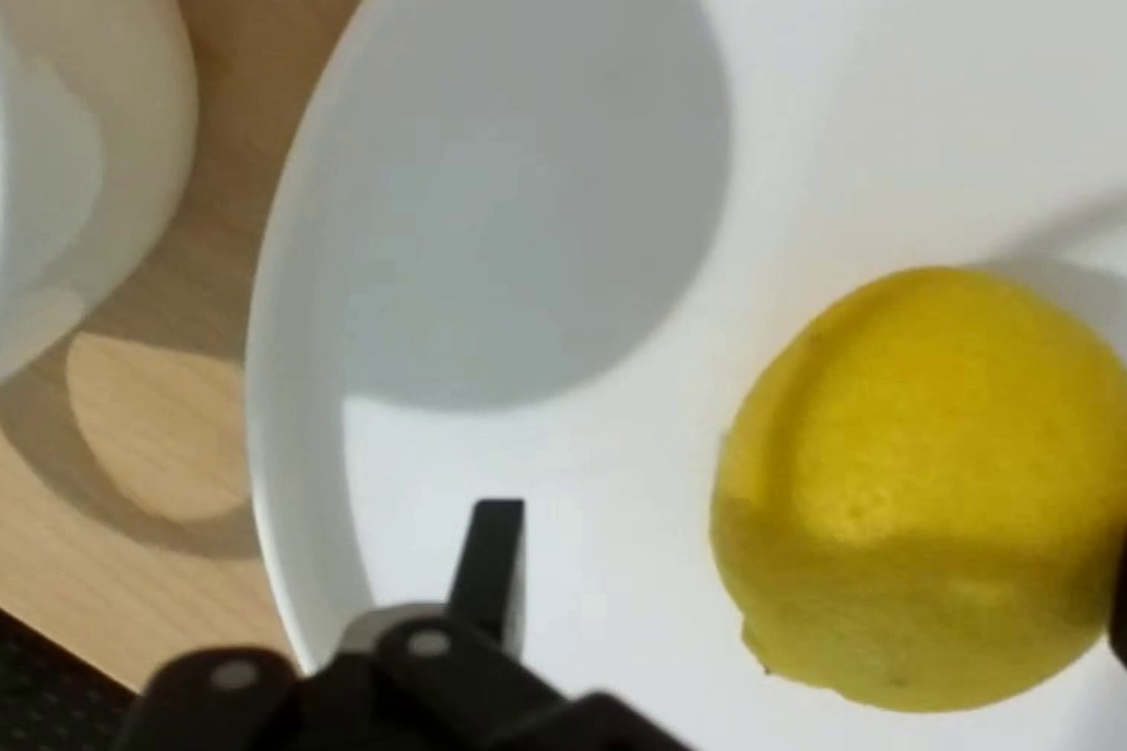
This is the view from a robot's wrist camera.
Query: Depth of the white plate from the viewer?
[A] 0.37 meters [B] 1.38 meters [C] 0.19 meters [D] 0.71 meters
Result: [C] 0.19 meters
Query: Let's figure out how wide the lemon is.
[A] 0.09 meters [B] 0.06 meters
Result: [B] 0.06 meters
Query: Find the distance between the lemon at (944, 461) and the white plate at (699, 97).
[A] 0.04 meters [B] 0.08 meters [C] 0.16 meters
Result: [B] 0.08 meters
